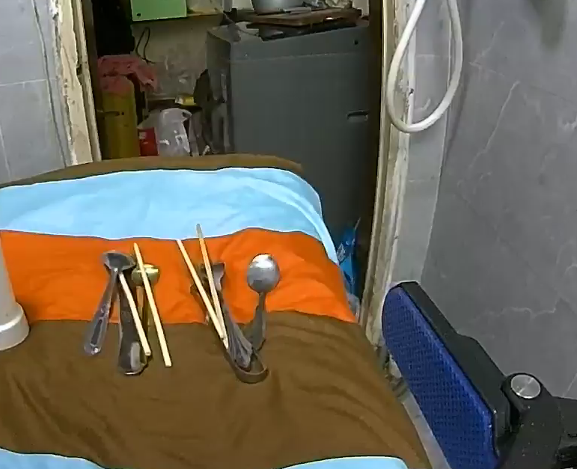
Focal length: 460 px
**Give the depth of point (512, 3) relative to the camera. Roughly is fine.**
2 ft

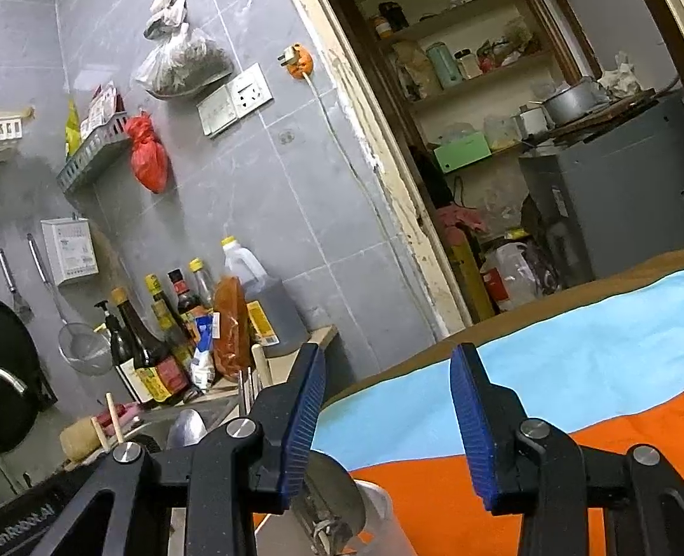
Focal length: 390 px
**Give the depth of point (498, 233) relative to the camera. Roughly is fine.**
6 ft

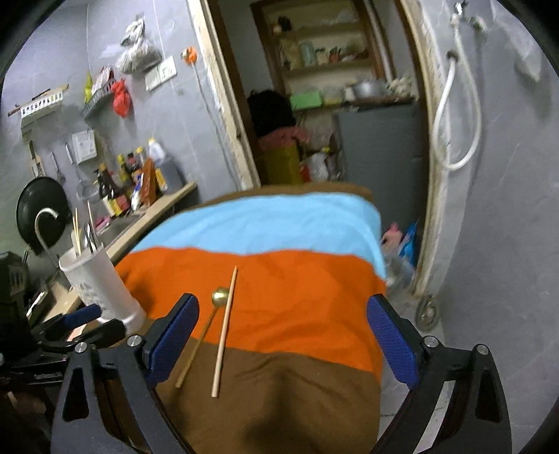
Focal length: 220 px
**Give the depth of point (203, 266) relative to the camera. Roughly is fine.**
1 ft

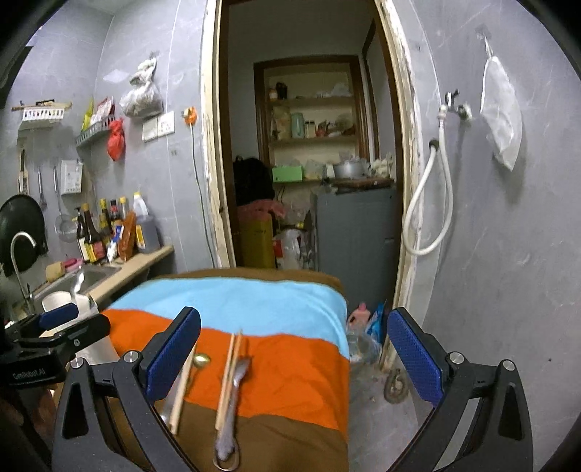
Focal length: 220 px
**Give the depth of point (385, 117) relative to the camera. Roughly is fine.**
4 ft

